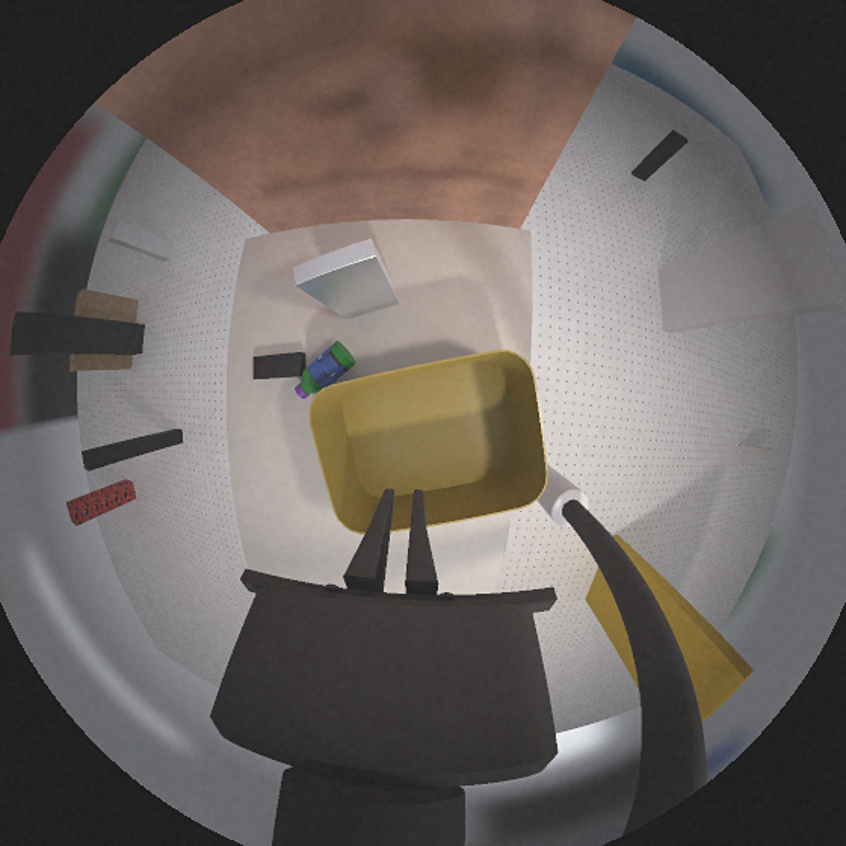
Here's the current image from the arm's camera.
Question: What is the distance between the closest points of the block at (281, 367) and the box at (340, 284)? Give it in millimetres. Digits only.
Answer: 106

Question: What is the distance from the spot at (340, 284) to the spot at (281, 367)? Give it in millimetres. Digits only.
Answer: 247

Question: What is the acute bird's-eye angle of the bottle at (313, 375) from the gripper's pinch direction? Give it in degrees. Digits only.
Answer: 39

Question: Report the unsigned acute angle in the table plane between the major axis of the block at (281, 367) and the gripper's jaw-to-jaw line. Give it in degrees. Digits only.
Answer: 2

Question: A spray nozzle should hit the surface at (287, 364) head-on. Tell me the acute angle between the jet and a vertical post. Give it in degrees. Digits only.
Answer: 0

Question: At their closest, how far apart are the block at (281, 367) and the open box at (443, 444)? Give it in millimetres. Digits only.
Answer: 91

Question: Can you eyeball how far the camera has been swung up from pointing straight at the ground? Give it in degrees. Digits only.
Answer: 8

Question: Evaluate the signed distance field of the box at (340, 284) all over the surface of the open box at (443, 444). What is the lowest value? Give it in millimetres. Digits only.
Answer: 130

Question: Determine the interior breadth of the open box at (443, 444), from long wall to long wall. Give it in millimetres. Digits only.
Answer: 227

